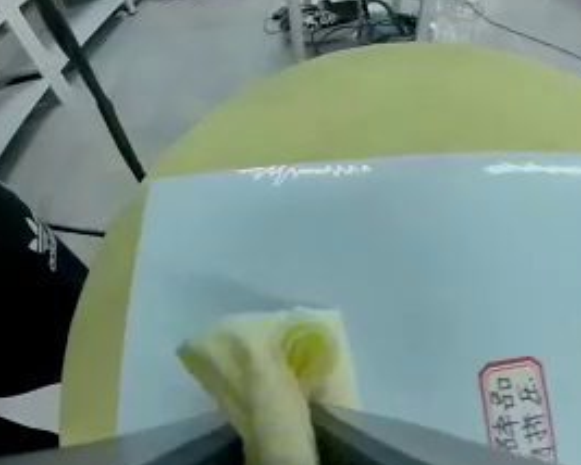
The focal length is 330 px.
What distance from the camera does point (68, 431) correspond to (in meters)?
0.163

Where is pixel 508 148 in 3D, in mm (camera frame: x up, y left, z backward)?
(68, -174, -233)

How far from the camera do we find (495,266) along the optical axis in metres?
0.129

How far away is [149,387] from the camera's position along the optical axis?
12.0cm

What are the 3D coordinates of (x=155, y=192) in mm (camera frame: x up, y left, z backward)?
(21, 70, -163)

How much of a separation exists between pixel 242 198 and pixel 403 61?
24.0 centimetres

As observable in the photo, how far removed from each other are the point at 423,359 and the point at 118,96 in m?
1.874

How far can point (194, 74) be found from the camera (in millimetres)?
1551

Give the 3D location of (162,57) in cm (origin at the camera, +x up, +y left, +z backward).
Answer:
(99.5, 72.2, -167.7)

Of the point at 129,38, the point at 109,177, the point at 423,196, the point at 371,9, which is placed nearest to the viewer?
the point at 423,196

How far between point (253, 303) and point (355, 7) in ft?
6.082

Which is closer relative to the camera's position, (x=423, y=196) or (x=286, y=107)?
(x=423, y=196)

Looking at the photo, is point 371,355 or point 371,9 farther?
point 371,9

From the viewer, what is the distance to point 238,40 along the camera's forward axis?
1.678 m

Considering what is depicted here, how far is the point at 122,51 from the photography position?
1783 mm

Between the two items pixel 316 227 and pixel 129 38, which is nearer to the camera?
pixel 316 227

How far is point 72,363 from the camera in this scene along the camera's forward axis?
0.599 feet

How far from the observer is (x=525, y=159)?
0.497 ft

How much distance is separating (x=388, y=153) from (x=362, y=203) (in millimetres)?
109

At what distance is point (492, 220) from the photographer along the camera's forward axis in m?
0.138

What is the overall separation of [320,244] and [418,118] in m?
0.176

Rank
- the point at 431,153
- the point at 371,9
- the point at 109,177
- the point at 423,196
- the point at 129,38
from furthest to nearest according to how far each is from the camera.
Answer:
the point at 129,38 → the point at 371,9 → the point at 109,177 → the point at 431,153 → the point at 423,196

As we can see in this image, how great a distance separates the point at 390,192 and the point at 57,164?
168.9 centimetres
